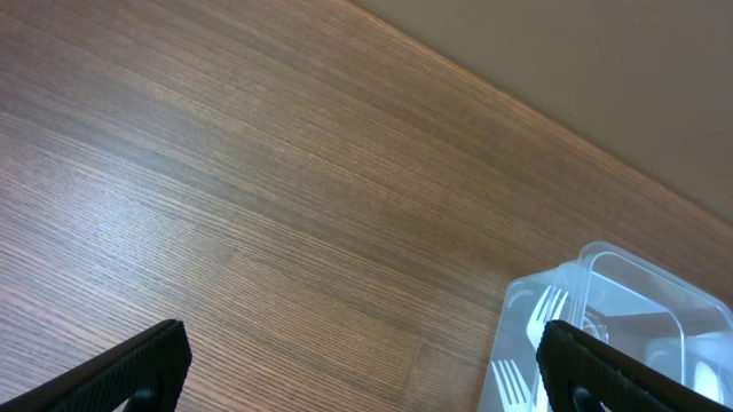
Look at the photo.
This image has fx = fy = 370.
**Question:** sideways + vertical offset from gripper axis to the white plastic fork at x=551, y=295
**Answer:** right 13.2cm, then down 10.1cm

